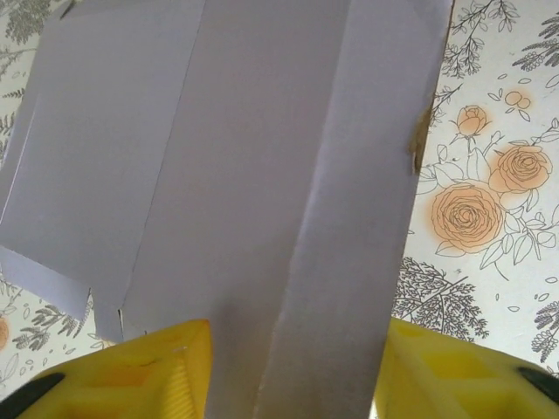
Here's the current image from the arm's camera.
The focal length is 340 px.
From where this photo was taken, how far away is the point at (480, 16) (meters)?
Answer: 0.209
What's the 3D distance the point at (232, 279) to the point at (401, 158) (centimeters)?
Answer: 6.2
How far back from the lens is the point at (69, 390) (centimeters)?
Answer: 6.0
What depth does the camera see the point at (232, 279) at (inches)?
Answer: 4.3
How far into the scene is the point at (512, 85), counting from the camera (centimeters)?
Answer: 20.0
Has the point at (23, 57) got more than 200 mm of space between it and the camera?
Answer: Yes.
